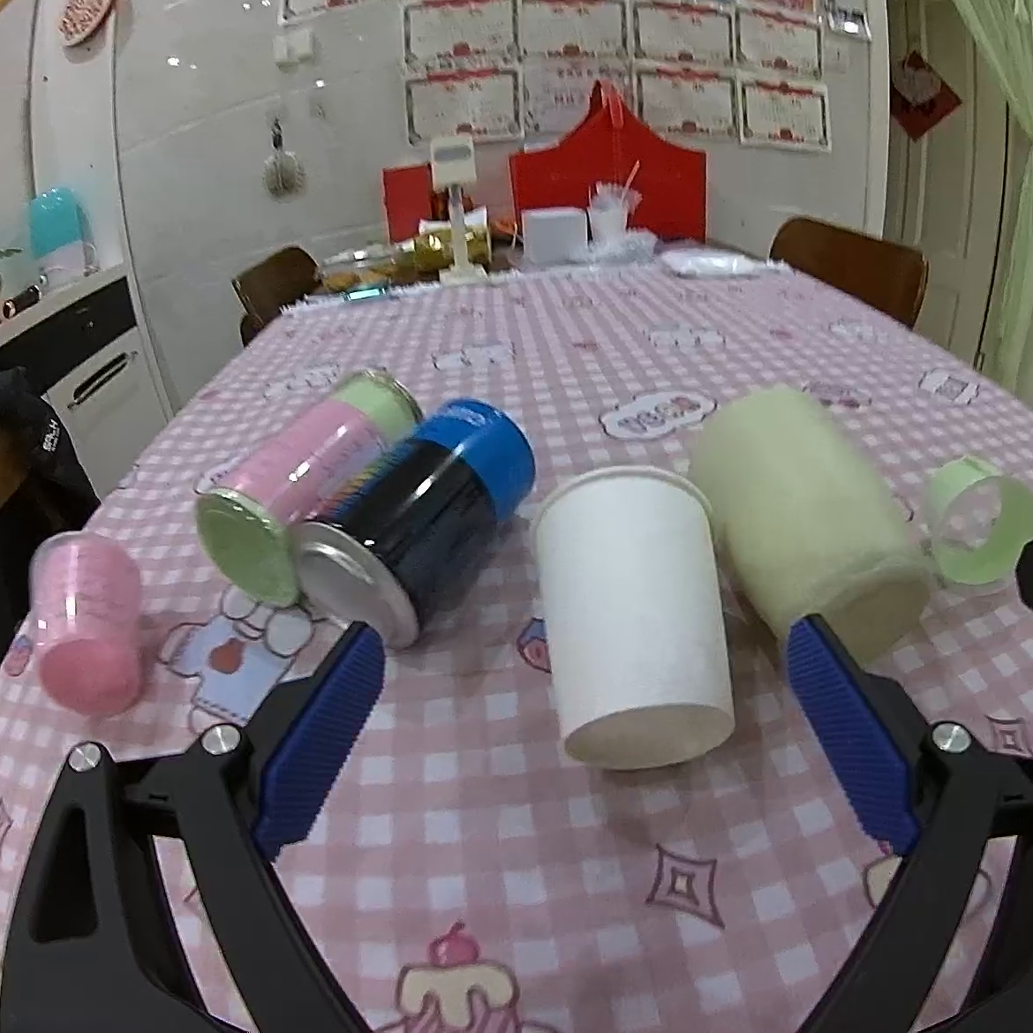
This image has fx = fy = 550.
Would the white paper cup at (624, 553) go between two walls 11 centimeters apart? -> yes
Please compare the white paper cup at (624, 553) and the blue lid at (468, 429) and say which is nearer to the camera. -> white paper cup
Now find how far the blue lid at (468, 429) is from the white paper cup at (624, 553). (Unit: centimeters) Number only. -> 10.5
